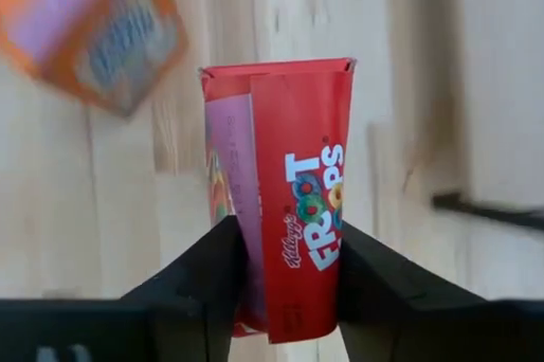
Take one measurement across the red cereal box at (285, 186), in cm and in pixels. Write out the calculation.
Actual size ≈ 6.4 cm
Edge pixels: (278, 62), (295, 340)
Size in pixels = sqrt((295 - 278)^2 + (340 - 62)^2) = 279 px
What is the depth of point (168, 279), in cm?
6.6
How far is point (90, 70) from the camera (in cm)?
16.0
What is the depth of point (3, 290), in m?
0.24
